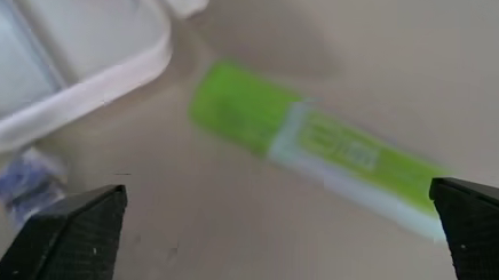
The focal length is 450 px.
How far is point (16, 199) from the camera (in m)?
0.13
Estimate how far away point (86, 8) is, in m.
0.17
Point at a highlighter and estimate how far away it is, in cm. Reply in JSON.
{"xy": [325, 144], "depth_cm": 15.8}
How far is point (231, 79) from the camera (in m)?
0.16
